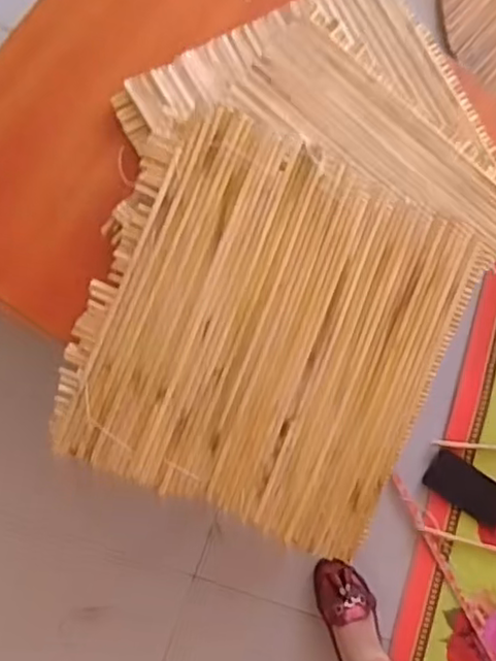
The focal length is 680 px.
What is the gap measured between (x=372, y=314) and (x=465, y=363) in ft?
1.25

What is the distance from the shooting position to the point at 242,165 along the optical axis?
3.204 ft

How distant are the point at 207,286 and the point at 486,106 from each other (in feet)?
1.74

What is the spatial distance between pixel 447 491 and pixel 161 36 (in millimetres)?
917

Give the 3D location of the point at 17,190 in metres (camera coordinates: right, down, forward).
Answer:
(-0.335, -0.201, 1.071)

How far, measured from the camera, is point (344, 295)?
3.150ft

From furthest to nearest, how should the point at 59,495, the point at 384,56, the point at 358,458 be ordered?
the point at 59,495 > the point at 384,56 > the point at 358,458

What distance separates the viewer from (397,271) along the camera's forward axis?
0.95 metres

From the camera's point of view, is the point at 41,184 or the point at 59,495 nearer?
the point at 41,184

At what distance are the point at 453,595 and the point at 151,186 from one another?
2.858ft

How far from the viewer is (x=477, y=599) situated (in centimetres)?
118.7

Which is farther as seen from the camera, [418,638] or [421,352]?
[418,638]

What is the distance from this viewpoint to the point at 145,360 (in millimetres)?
979

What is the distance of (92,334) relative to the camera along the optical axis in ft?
3.23

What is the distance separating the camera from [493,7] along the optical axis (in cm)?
136.7

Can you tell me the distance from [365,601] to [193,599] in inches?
12.28

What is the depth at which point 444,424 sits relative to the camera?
1240 mm

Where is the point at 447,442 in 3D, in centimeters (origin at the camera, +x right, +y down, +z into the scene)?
(37.6, 21.4, 123.2)

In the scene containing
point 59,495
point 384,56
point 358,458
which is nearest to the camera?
point 358,458

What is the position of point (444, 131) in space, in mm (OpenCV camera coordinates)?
(300, -296, 1030)

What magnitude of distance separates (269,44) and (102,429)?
2.027ft

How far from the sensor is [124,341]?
981mm

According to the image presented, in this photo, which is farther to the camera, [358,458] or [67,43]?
[67,43]
